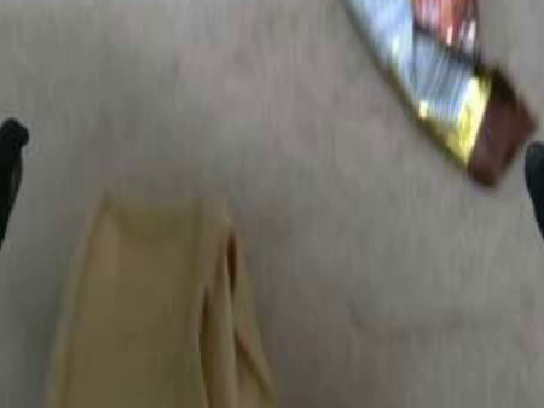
Operator: I want to know how far pixel (281, 86) is from the camera. Answer in a sentence.
Robot: The estimated depth of pixel (281, 86) from the camera is 23.6 cm.
Operator: Tell me the distance from the viewpoint to pixel (495, 341). Answer in a sentence.
Robot: The distance from the camera to pixel (495, 341) is 18.4 cm.
Operator: Estimate, in the real 3D scene, the distance from pixel (495, 341) to pixel (264, 266). Answer in a sentence.
Robot: The distance of pixel (495, 341) from pixel (264, 266) is about 7.5 cm.
Operator: Looking at this photo, what's the depth of pixel (59, 165)? Answer in a sentence.
Robot: Pixel (59, 165) appears at a camera distance of 24.0 cm.
Operator: depth of pixel (50, 109) relative to pixel (264, 266), how much more
Answer in a sentence.
Robot: The additional distance from the camera to pixel (50, 109), beyond pixel (264, 266), is 4.1 cm.
Operator: Is pixel (58, 209) more than 60 cm from where the picture was taken?
Robot: No.
Operator: What's the camera depth reading for pixel (318, 306)? Answer in a sentence.
Robot: The distance from the camera to pixel (318, 306) is 19.9 cm.
Operator: Find the distance between pixel (58, 209) and pixel (318, 306). Answer in a sentence.
Robot: The vector from pixel (58, 209) to pixel (318, 306) has a length of 11.2 cm.
